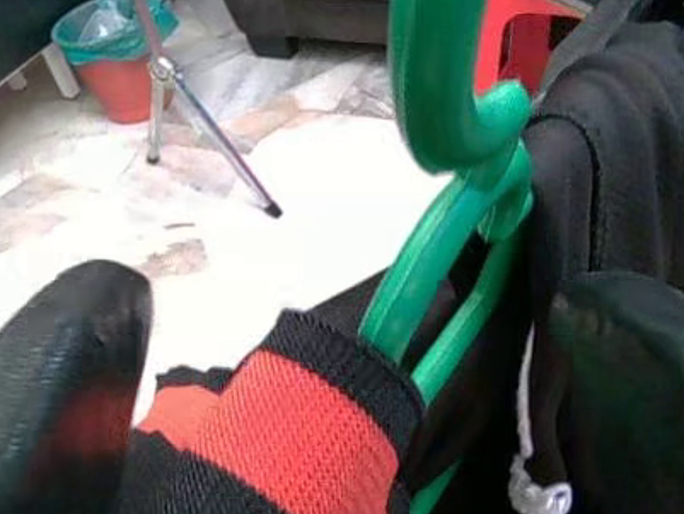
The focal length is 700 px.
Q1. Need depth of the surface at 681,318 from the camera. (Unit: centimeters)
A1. Depth: 7.9 centimeters.

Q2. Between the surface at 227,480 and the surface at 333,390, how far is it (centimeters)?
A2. I get 2.0 centimeters.

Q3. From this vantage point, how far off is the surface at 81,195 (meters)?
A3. Its depth is about 1.293 meters.

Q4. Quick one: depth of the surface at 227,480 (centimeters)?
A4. It's about 9.0 centimeters away.

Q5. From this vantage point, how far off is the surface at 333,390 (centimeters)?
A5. Approximately 10.1 centimeters.

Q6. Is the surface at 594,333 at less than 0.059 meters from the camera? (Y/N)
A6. N

